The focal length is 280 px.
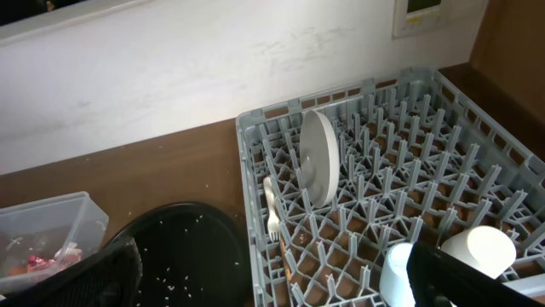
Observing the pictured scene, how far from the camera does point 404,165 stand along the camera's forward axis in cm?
58.0

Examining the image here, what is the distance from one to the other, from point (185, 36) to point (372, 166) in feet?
1.767

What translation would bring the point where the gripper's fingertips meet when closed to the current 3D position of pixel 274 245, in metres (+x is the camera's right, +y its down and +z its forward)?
(0.009, 0.145, 0.442)

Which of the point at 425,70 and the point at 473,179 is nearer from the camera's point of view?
the point at 473,179

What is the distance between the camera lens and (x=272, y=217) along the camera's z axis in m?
0.560

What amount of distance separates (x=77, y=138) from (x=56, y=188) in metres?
0.160

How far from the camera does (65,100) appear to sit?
30.21 inches

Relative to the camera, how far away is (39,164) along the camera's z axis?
923 millimetres

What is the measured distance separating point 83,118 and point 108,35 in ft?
0.946

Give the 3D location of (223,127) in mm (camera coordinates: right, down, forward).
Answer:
(-142, -77, 843)

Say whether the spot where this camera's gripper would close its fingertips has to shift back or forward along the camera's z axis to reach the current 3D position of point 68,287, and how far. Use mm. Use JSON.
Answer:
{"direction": "back", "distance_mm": 32}

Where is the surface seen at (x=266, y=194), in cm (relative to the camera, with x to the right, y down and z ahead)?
(-0.7, 9.1, 61.0)

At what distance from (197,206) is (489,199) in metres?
0.575

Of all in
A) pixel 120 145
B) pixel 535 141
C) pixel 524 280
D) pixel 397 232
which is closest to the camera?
pixel 524 280

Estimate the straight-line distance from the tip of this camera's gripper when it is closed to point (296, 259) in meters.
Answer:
0.452

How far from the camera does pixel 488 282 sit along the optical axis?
65 millimetres

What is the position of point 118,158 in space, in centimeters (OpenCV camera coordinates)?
(-47.2, 1.7, 85.7)

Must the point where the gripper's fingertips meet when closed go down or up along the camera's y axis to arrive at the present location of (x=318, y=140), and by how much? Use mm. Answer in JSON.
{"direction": "up", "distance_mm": 58}

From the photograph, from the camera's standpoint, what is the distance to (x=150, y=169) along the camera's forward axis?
0.790 m

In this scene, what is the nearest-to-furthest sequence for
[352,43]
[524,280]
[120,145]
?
[524,280], [352,43], [120,145]

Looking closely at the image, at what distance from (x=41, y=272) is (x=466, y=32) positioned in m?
1.118

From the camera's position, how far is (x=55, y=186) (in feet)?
2.737

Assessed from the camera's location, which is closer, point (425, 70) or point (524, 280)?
point (524, 280)

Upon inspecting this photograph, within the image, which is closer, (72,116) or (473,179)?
(473,179)

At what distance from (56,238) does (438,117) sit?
0.963m

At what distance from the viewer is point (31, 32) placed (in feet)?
2.083

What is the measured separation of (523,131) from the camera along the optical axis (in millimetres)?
601
